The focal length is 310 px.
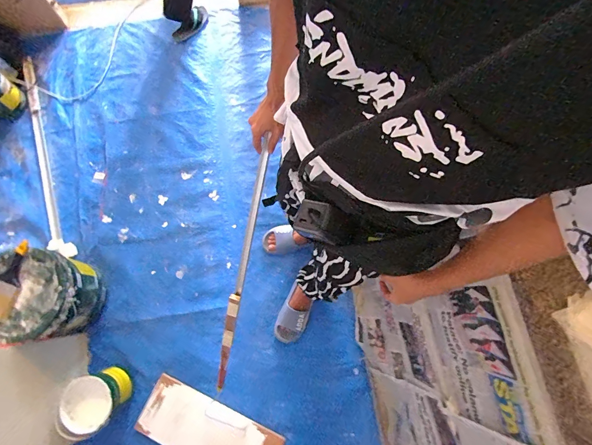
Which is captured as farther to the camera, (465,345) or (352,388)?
(352,388)

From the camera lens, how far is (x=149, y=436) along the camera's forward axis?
3.813 ft

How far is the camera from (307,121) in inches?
15.66

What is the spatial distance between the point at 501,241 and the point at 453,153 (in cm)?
21.8

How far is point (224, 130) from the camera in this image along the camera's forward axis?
1531 millimetres

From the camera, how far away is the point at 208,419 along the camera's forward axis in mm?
1221

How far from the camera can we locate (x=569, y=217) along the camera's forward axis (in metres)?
0.313

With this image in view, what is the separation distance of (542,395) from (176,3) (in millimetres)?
2127

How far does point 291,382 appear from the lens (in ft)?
4.288

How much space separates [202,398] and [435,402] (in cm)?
86.3

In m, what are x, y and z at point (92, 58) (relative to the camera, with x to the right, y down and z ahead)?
(-1.126, -0.901, 1.592)

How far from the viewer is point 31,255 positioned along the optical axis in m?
0.976

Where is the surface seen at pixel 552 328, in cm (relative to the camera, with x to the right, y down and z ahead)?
(36.8, 15.2, 48.8)

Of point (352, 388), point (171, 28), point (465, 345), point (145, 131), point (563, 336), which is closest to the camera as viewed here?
point (563, 336)

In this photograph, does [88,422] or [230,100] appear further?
[230,100]

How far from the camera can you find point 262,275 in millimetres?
1377

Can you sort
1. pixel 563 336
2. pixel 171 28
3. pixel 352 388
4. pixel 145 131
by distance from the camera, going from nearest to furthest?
1. pixel 563 336
2. pixel 352 388
3. pixel 145 131
4. pixel 171 28

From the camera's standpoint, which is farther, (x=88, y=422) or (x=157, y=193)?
(x=157, y=193)

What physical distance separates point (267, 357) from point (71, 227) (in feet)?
3.447

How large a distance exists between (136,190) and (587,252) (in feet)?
5.018

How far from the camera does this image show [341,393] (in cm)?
130.9

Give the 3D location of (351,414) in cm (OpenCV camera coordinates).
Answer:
(21.5, 76.9, 128.9)

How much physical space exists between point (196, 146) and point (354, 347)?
3.896 ft
